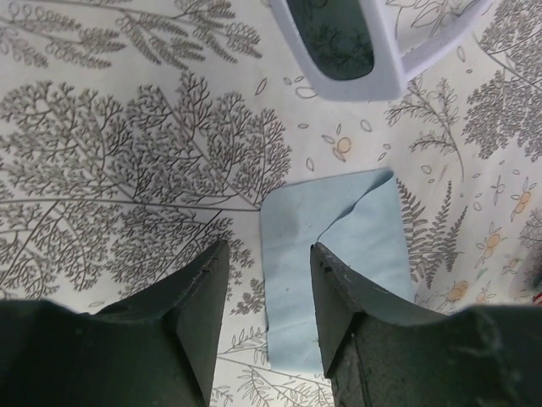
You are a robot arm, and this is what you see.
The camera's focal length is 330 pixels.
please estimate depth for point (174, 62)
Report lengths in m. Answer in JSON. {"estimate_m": 0.117}
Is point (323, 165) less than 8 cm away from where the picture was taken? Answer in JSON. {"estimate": false}
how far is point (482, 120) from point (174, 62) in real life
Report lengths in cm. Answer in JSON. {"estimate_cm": 16.9}
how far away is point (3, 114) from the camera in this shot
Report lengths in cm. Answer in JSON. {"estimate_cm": 10.4}
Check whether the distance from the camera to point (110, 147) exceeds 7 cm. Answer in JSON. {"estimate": true}
